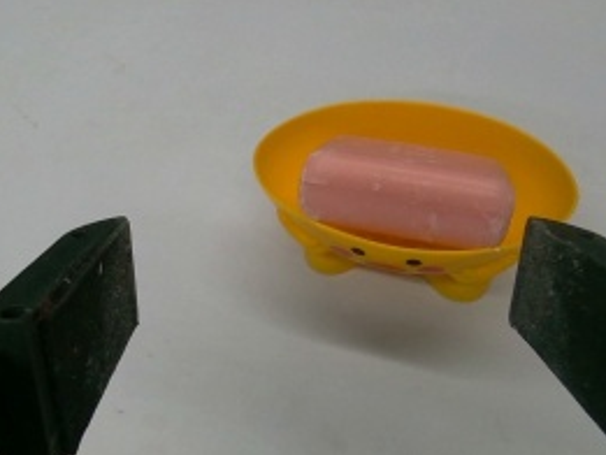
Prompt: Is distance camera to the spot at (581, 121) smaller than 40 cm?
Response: yep

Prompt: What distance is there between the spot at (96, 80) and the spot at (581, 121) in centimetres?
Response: about 30.9 cm

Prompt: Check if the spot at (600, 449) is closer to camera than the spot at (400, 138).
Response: yep

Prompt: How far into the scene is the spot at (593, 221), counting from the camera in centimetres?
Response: about 24.5 cm

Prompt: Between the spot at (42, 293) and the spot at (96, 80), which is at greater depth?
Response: the spot at (96, 80)

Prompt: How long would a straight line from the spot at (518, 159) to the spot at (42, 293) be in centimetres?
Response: about 19.5 cm

